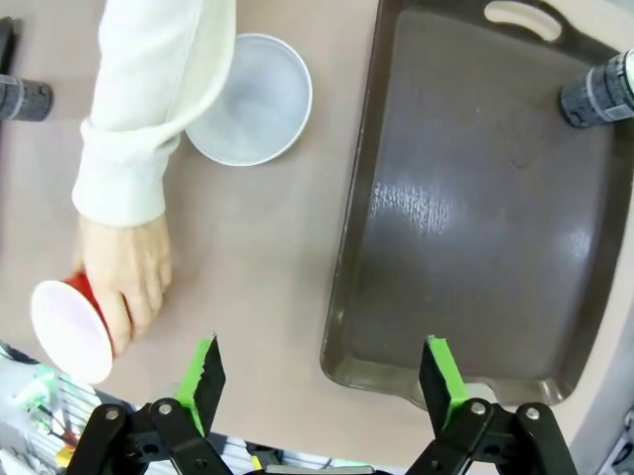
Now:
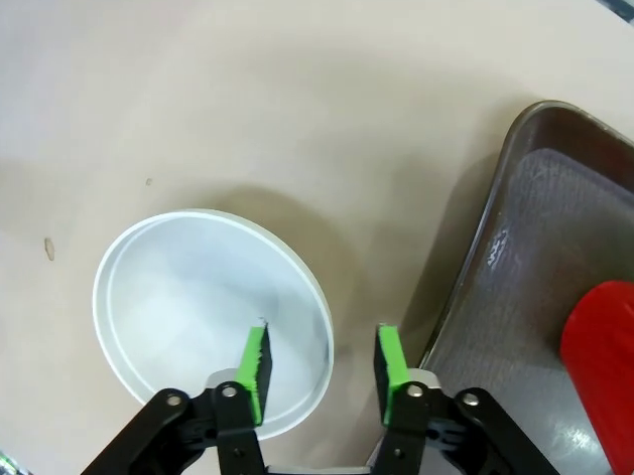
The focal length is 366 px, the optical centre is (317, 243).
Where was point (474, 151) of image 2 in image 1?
[375, 13]
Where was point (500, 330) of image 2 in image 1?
[417, 102]
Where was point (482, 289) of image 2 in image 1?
[397, 78]
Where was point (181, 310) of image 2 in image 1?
[226, 122]
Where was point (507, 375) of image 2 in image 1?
[435, 135]
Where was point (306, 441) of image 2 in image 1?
[311, 210]
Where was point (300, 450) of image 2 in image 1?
[308, 222]
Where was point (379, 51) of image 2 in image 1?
out of view
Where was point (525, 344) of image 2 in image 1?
[439, 111]
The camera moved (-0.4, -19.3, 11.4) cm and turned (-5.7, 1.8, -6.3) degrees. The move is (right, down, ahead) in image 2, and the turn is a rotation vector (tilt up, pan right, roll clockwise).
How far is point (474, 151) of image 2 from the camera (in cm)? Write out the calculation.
Same point in image 1: (375, 13)
Lens distortion: too large to triangulate
Depth by eye: about 15.9 cm
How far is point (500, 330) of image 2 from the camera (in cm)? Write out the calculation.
Same point in image 1: (417, 102)
Lens distortion: too large to triangulate
Depth by eye: about 17.8 cm
